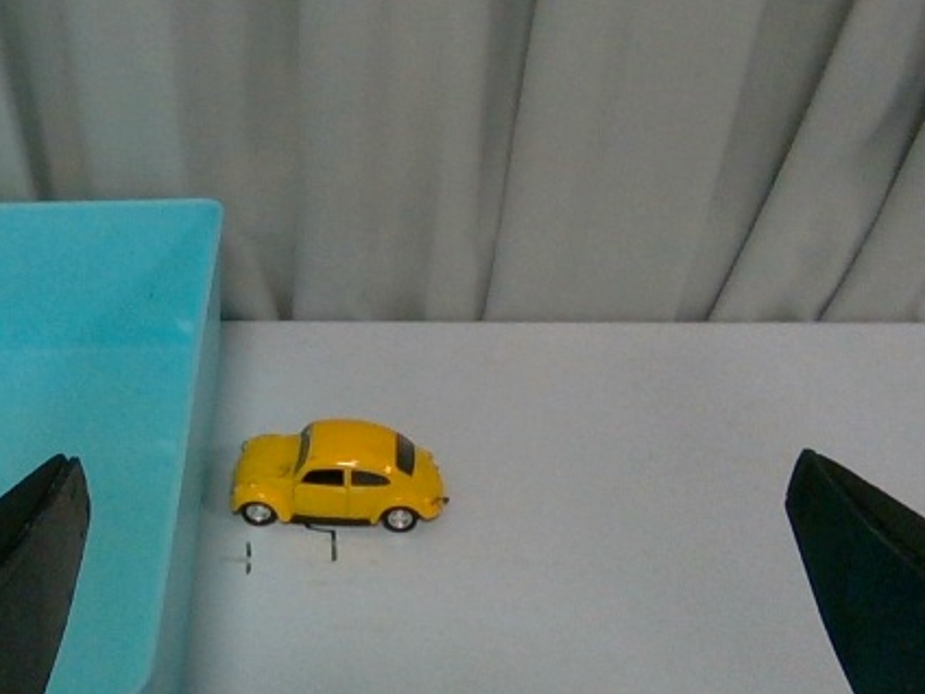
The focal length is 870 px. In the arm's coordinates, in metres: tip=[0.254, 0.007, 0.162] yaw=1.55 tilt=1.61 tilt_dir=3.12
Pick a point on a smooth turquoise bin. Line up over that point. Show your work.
Smooth turquoise bin: at (190, 400)
Going straight down, the gripper lands: below the picture
Gap right in the picture ≈ -0.068 m
Gap up in the picture ≈ 0.212 m
Picture right, in the arm's axes = (cos(yaw), sin(yaw)) = (cos(1.55), sin(1.55)) = (0.021, 1.000)
Picture up, in the arm's axes = (-sin(yaw), cos(yaw)) = (-1.000, 0.021)
Move = gap right × picture right + gap up × picture up = -0.068 × (0.021, 1.000) + 0.212 × (-1.000, 0.021) = (-0.213, -0.064) m
Target = tip + move = (0.254, 0.007) + (-0.213, -0.064) = (0.041, -0.057) m
Distance to move = √((-0.213)² + (-0.064)²) = 0.222 m
Lined up already (within 0.02 m)? 0.222 ≥ 0.02, so no
